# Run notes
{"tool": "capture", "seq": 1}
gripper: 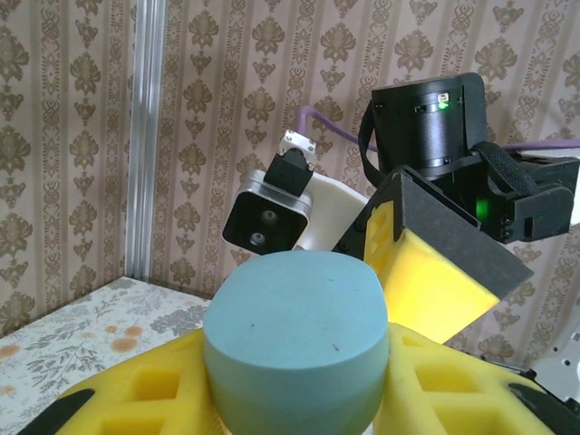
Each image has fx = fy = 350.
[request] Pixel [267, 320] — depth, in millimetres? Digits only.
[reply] 69
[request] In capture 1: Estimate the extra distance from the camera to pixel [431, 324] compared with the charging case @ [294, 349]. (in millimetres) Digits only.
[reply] 42
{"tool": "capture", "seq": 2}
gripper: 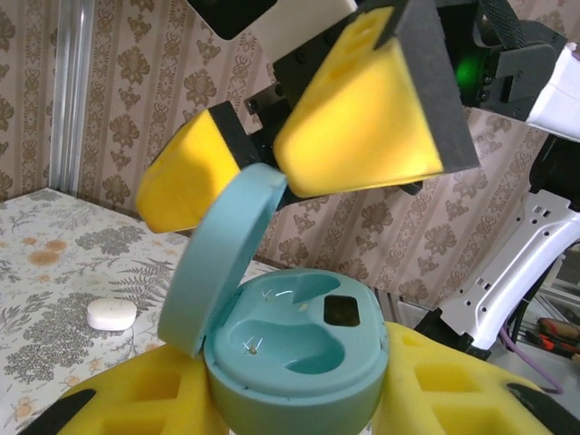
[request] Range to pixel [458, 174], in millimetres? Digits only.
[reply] 689
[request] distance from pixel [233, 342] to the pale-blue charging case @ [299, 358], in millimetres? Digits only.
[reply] 14
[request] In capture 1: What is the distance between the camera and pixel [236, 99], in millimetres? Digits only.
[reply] 741
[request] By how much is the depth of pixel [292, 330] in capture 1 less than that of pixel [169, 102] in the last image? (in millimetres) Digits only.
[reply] 648
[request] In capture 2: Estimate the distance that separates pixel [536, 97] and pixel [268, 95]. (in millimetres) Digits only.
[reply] 197
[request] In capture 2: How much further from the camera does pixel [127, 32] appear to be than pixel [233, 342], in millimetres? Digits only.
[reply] 605
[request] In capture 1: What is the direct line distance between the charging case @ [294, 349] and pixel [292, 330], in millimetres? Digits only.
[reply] 5
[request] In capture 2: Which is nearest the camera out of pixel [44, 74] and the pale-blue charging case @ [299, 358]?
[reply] pale-blue charging case @ [299, 358]
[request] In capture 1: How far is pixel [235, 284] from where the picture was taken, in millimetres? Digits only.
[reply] 84
